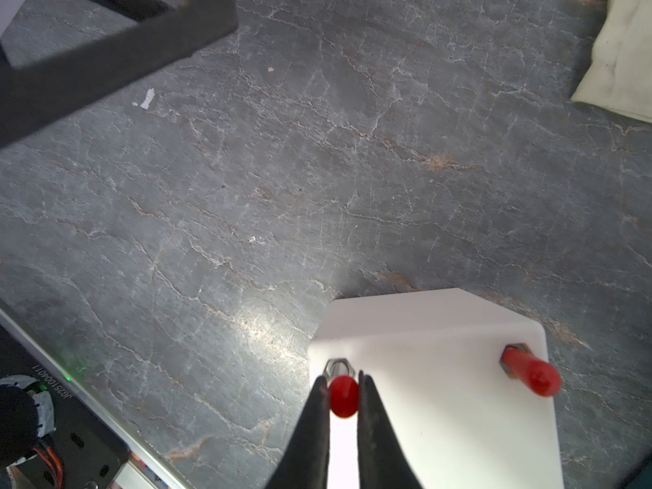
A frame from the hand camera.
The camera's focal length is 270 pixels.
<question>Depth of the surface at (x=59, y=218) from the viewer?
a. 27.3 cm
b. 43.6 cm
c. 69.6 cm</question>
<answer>a</answer>
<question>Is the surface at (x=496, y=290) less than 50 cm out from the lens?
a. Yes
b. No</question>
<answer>a</answer>
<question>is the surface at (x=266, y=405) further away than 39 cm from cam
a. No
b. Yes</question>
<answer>a</answer>
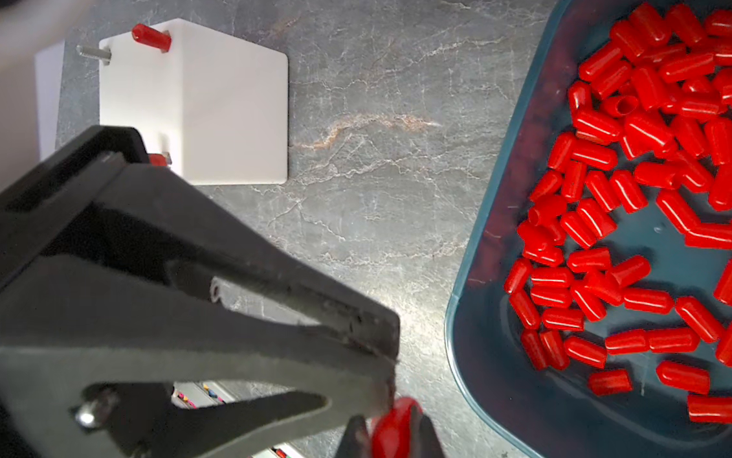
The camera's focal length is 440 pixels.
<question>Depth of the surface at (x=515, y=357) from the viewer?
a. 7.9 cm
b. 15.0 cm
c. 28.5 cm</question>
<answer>c</answer>
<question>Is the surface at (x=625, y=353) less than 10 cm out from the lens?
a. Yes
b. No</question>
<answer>b</answer>
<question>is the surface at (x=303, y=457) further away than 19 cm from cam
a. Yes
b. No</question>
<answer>a</answer>
